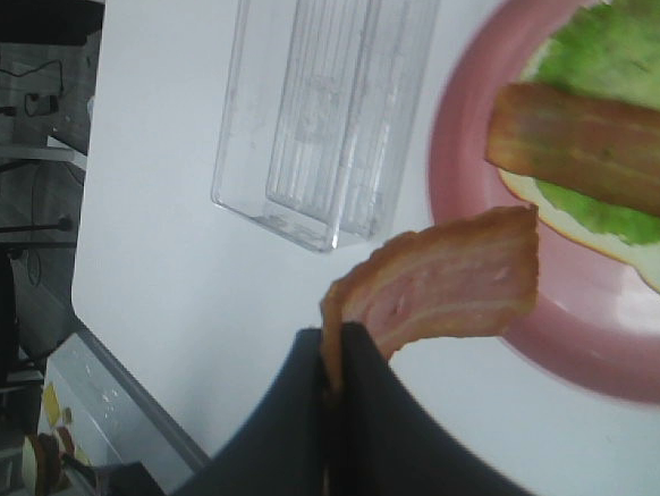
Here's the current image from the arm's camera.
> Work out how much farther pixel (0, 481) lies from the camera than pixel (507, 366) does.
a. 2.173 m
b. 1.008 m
a
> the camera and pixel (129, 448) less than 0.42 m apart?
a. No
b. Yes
a
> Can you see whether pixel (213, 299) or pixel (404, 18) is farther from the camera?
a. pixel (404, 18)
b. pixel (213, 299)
b
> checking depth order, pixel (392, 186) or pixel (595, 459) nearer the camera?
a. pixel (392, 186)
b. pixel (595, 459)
b
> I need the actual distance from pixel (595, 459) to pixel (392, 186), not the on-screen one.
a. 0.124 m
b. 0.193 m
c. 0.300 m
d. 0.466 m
b
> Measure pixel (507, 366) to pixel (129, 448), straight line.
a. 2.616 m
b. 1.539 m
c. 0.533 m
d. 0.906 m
d
